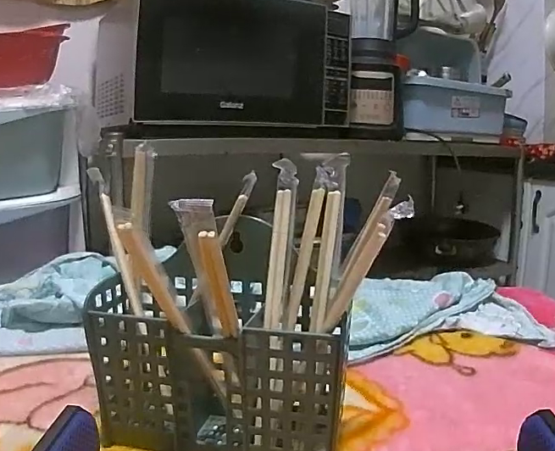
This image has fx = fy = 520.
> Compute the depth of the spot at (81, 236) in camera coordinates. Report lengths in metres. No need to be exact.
Maybe 0.92 m.
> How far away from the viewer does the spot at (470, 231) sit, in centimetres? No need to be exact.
Its depth is about 148 cm.
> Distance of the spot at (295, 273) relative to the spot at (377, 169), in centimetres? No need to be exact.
134 cm
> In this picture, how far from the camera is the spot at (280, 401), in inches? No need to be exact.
Maybe 12 in.
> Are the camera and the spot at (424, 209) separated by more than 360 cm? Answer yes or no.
no
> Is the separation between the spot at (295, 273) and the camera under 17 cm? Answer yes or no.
no
